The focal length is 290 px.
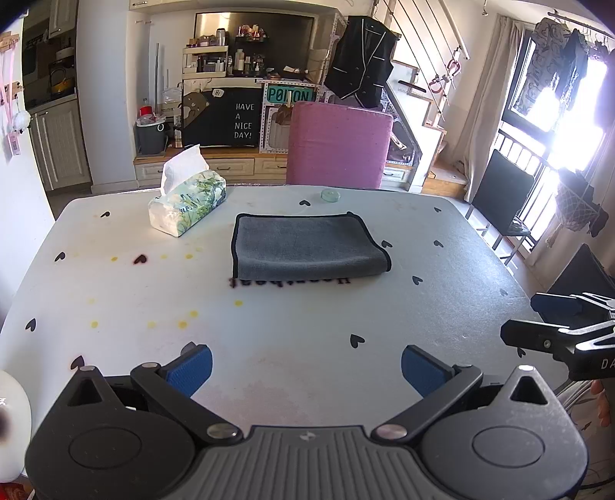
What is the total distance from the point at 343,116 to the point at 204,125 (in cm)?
103.0

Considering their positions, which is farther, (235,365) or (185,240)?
(185,240)

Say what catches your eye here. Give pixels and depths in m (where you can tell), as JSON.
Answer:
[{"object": "black chair", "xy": [504, 196], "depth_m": 1.495}, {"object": "small glass dish", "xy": [331, 195]}, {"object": "white table", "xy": [115, 289], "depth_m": 0.428}, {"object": "tissue pack", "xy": [188, 204], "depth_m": 0.528}, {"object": "pink chair", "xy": [338, 144], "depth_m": 1.852}]

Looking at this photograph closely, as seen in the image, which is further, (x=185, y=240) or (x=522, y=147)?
(x=522, y=147)

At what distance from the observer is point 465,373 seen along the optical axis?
8.6 centimetres

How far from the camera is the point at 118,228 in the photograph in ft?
1.760

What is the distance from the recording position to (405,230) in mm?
684

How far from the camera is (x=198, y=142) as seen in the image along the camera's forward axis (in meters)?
1.931

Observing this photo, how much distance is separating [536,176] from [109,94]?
366.0cm

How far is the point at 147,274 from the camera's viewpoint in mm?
464

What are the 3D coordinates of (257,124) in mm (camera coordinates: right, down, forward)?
(-365, -1171, 1910)

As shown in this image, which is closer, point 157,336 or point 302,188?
point 157,336

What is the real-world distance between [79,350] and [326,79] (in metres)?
2.083

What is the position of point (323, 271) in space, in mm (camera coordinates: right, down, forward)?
(30, -16, 513)

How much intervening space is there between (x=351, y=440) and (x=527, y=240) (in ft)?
9.713

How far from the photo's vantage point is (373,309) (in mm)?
489

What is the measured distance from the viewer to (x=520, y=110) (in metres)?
1.892

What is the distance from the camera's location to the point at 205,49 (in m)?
1.435
